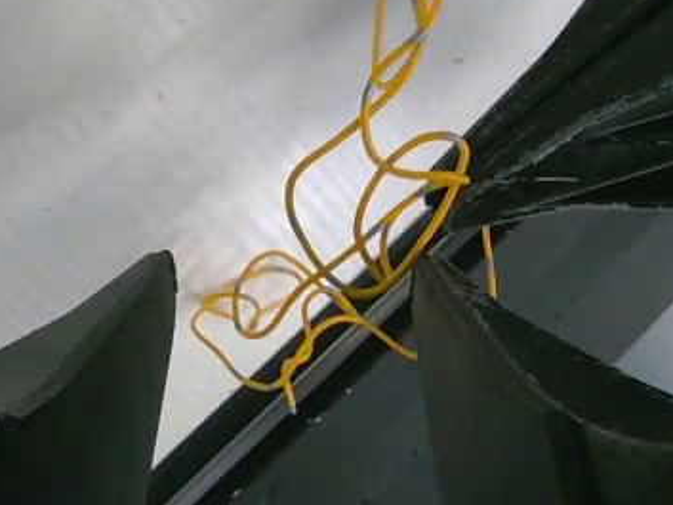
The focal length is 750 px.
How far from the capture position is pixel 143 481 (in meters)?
0.123

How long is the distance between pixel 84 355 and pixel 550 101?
106 millimetres

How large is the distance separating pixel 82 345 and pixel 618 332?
327 mm

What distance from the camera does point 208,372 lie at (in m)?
0.247

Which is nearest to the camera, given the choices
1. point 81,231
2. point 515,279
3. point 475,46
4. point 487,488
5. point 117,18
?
point 487,488

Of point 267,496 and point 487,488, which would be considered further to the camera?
point 267,496

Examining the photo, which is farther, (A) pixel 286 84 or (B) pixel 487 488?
(A) pixel 286 84

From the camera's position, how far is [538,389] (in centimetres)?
8.4

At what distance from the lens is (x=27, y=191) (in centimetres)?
18.5

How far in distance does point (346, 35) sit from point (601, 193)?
0.089 metres

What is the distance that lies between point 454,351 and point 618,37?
0.247ft

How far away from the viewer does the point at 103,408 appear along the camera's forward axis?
9.7cm

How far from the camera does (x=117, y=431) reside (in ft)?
0.340

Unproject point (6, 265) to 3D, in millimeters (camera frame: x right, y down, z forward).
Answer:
(-86, 4, 191)

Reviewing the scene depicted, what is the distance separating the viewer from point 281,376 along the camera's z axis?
26.7 centimetres

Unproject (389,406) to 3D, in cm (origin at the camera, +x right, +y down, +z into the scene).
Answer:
(2.1, 6.0, 30.3)

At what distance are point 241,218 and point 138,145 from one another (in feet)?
0.138

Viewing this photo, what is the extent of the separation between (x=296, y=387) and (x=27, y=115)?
14.3cm

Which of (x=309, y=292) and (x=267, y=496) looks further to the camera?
(x=267, y=496)

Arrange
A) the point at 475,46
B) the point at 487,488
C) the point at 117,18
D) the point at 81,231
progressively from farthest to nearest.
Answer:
the point at 475,46 → the point at 81,231 → the point at 117,18 → the point at 487,488

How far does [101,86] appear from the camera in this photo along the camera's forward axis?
0.599 ft

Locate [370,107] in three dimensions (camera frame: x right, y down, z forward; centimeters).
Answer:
(1.1, -4.5, 23.2)

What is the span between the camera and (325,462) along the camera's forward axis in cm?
29.6
